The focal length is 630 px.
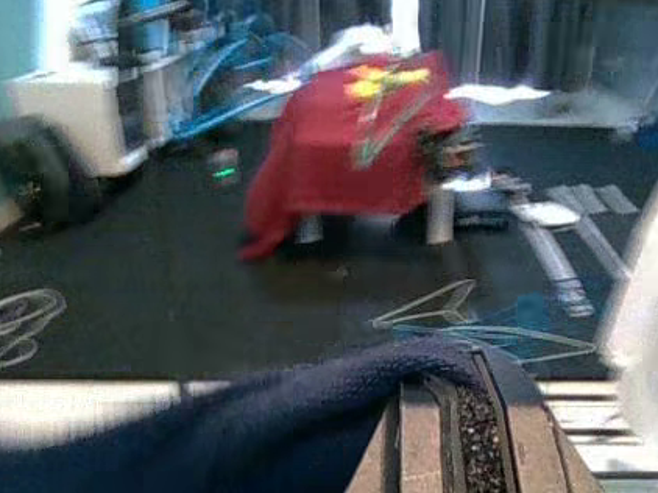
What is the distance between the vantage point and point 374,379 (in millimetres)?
89

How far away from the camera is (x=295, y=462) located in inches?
3.70

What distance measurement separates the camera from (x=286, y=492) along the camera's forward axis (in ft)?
0.314

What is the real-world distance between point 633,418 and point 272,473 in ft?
3.328

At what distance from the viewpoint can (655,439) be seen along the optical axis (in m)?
0.914

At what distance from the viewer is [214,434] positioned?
0.100m

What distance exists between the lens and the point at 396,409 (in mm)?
79

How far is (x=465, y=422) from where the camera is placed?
76 millimetres

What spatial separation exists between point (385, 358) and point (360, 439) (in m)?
0.014

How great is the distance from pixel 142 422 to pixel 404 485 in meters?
0.060

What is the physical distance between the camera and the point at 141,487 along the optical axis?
4.16 inches

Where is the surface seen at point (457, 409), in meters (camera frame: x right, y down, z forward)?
(0.016, 0.021, 0.078)

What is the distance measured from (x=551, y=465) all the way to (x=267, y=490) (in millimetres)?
46

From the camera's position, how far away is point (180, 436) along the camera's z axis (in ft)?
0.345

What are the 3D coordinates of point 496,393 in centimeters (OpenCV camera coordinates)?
(2.2, 1.9, 8.1)

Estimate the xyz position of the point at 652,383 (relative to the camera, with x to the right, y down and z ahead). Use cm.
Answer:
(49.2, 20.7, 90.7)

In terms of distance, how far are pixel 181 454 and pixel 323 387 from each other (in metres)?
0.028
